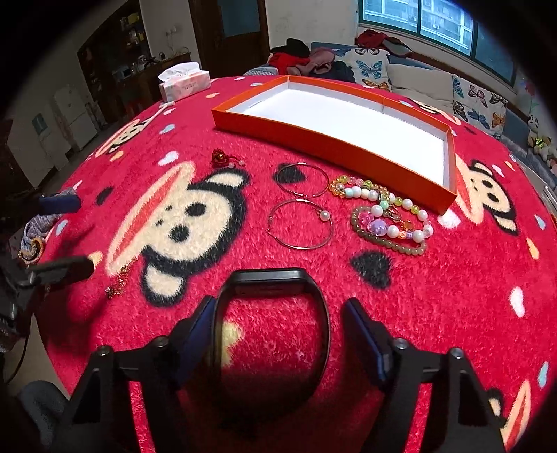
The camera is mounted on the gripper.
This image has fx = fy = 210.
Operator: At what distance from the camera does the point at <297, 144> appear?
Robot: 21.1 cm
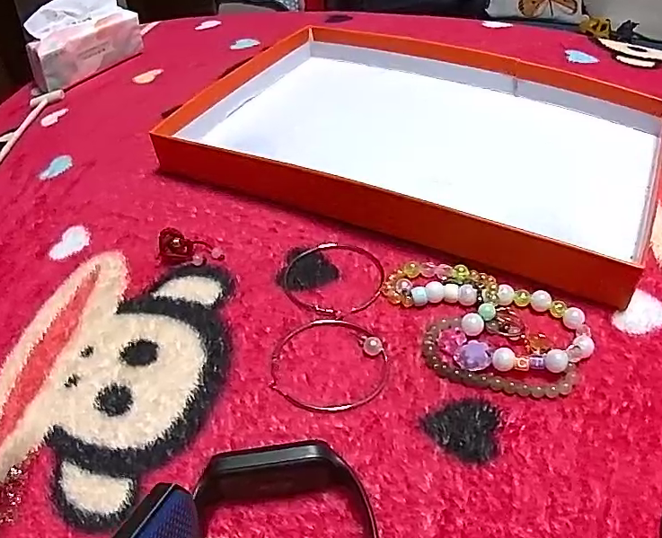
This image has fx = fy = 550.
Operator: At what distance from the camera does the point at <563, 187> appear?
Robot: 30.4 cm
